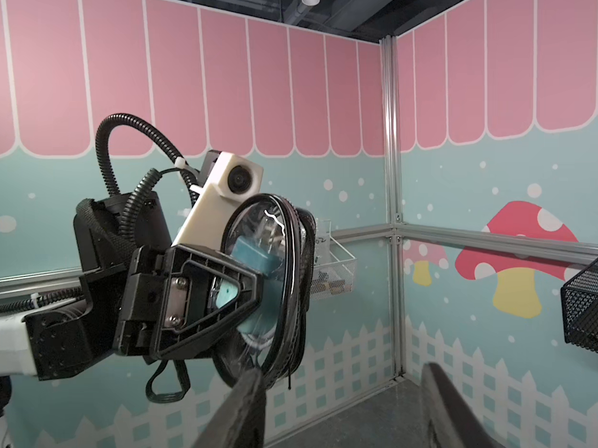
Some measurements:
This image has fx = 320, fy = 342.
- Range to the teal charger near (250, 256), in centimeters? Just the number.
= 19.3
- What's the depth to the surface at (476, 252), in centimeters? Just the number.
= 73.2
- What is the distance between the teal charger near (250, 256) and the surface at (116, 106), measured point to point, in centimeters? Just the number.
= 61.2
- How far away from the viewer does the surface at (503, 327) sit, in centimeters? Just the number.
= 68.9
- How much distance separates the camera from the surface at (116, 106), in centimeters? Just the number.
= 66.1
- Distance to the surface at (127, 416) exceeds distance to the surface at (95, 305) by how much, in centimeters? Just the number.
= 41.9
- The surface at (23, 233) — depth, in centimeters? Just the number.
= 62.3
- What distance separates the surface at (174, 26) from the camera, in centimeters? Just the number.
= 68.7
